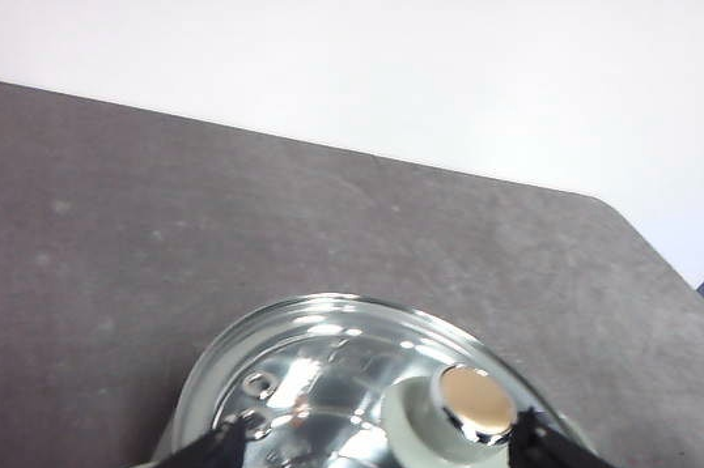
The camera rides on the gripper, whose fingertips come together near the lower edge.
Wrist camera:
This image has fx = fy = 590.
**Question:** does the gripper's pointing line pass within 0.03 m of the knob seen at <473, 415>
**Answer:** No.

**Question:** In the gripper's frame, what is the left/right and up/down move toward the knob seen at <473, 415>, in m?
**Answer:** Right by 0.039 m, down by 0.059 m.

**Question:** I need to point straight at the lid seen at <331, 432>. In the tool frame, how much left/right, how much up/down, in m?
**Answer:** Left by 0.032 m, down by 0.133 m.

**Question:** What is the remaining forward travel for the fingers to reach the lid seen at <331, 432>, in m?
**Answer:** 0.226 m.

